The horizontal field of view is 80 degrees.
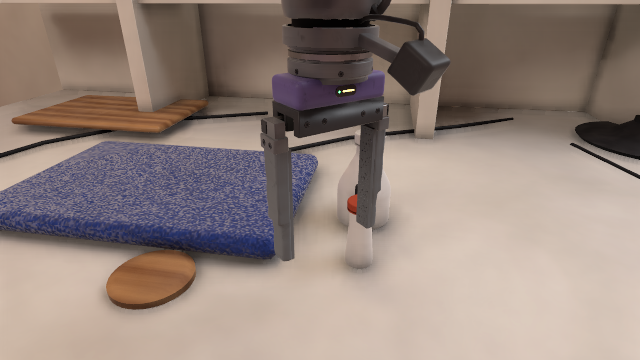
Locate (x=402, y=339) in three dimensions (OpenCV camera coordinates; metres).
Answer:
(0.083, 0.160, 0.383)

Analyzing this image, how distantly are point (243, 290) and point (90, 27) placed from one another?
130.0 cm

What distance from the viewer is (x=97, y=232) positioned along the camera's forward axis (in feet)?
1.70

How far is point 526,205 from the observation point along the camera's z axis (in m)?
0.63

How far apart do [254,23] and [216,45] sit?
154 mm

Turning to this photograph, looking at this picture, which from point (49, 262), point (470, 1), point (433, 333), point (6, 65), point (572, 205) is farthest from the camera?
point (6, 65)

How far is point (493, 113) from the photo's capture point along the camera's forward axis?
3.745 ft

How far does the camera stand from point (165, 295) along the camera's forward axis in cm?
42.7

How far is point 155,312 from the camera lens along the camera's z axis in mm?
416

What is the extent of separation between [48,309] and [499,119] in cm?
107.3

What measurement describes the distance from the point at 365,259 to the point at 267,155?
0.24 metres

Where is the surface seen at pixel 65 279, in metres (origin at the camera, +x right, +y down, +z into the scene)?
(-0.311, 0.121, 0.465)

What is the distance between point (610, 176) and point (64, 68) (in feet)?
5.55

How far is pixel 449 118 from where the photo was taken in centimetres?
109.4

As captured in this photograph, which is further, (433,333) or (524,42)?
(524,42)

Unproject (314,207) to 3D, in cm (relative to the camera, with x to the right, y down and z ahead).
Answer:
(-0.9, 4.5, 62.6)

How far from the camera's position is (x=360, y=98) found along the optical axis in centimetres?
28.8

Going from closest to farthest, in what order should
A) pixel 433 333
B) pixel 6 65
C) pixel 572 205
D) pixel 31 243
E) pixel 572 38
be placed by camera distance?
pixel 433 333 < pixel 31 243 < pixel 572 205 < pixel 572 38 < pixel 6 65

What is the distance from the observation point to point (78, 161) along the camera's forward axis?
0.71 meters

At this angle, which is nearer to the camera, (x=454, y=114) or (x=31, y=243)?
(x=31, y=243)

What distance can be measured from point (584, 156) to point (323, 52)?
32.01 inches

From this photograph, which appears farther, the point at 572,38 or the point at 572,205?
the point at 572,38

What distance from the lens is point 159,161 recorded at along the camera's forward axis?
71.2cm
